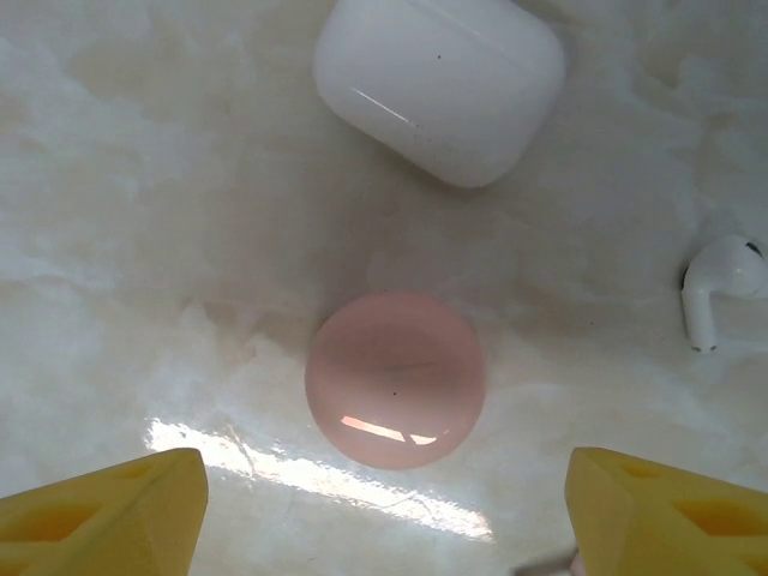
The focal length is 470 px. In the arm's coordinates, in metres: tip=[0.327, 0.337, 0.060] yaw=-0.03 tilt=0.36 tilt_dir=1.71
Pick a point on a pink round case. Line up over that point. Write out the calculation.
Pink round case: at (396, 394)
Where the gripper would land: (393, 418)
Error right in the picture ≈ 0.001 m
Error up in the picture ≈ 0.006 m
Picture right, in the arm's axes = (cos(yaw), sin(yaw)) = (cos(-0.03), sin(-0.03)) = (1.000, -0.030)
Picture up, in the arm's axes = (-sin(yaw), cos(yaw)) = (0.030, 1.000)
Move = error right · picture right + error up · picture up = 0.001 · (1.000, -0.030) + 0.006 · (0.030, 1.000) = (0.001, 0.006) m
Target = tip + move = (0.327, 0.337) + (0.001, 0.006) = (0.328, 0.343) m
Length of the move = √(0.001² + 0.006²) = 0.006 m
Already lined up (within 0.02 m)? 0.006 < 0.02, so yes
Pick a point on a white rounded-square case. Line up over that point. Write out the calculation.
White rounded-square case: at (441, 82)
Where the gripper would land: (393, 418)
Error right in the picture ≈ 0.011 m
Error up in the picture ≈ 0.083 m
Picture right, in the arm's axes = (cos(yaw), sin(yaw)) = (cos(-0.03), sin(-0.03)) = (1.000, -0.030)
Picture up, in the arm's axes = (-sin(yaw), cos(yaw)) = (0.030, 1.000)
Move = error right · picture right + error up · picture up = 0.011 · (1.000, -0.030) + 0.083 · (0.030, 1.000) = (0.013, 0.083) m
Target = tip + move = (0.327, 0.337) + (0.013, 0.083) = (0.340, 0.420) m
Length of the move = √(0.013² + 0.083²) = 0.084 m
Already lined up (within 0.02 m)? 0.084 ≥ 0.02, so no
